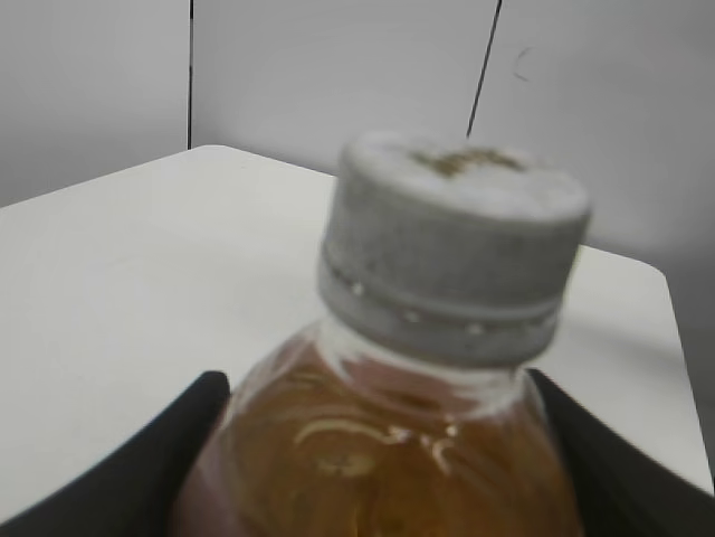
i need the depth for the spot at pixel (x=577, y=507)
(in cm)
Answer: 8.8 centimetres
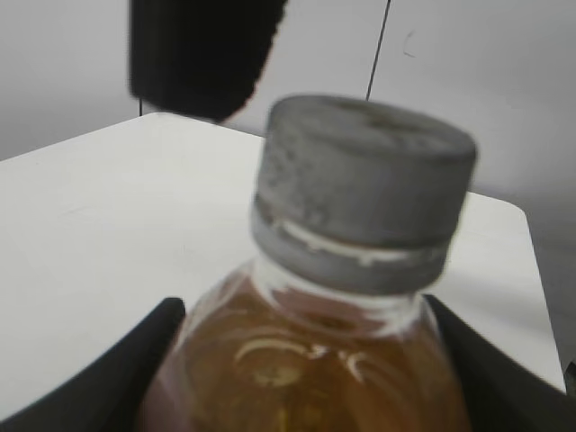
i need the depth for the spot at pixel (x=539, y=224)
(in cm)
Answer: 65.3 centimetres
